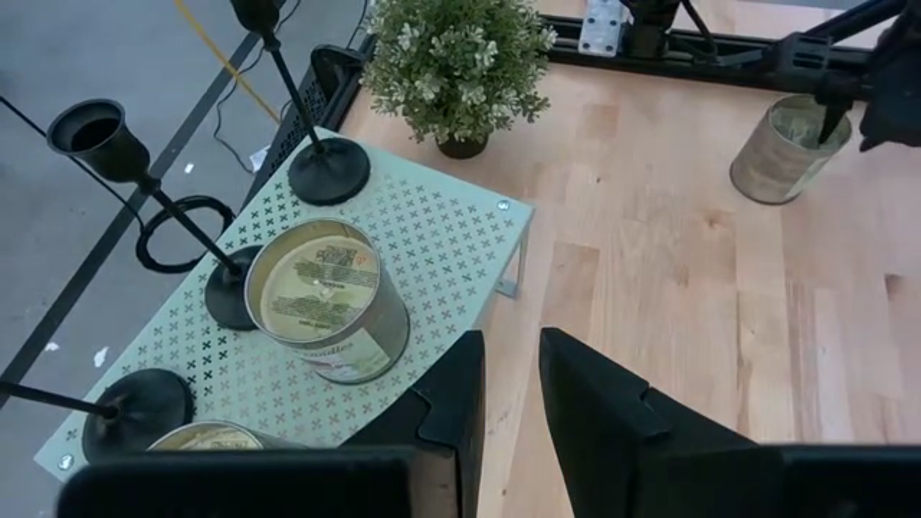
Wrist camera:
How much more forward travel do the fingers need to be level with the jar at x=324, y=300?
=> 5.5 inches
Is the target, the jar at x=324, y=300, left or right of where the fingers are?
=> left
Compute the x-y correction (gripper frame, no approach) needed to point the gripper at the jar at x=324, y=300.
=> 3.5 inches to the left, 2.1 inches down
